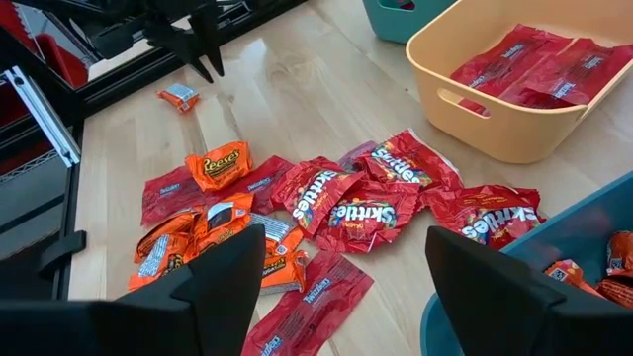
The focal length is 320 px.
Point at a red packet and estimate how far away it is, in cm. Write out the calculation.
Position in the image: (300, 324)
Edges: (282, 295), (329, 336)
Size in pixels = √((329 - 282)² + (336 - 295)²) = 62 px
Actual size ≈ 4.8 cm
Depth = focal length × actual size / size in pixels = 320 × 4.8 / 62 = 24.8 cm
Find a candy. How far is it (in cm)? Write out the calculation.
Position in the image: (216, 168)
Edges: (193, 175), (250, 158)
Size in pixels = √((250 - 193)² + (175 - 158)²) = 59 px
Actual size ≈ 6.2 cm
Depth = focal length × actual size / size in pixels = 320 × 6.2 / 59 = 33.6 cm
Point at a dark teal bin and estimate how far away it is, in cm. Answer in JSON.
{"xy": [572, 236], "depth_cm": 18.9}
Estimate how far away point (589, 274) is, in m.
0.21
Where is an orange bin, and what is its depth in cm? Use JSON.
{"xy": [519, 133], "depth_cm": 23.2}
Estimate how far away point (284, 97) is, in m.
0.41
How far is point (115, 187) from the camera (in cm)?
40.7
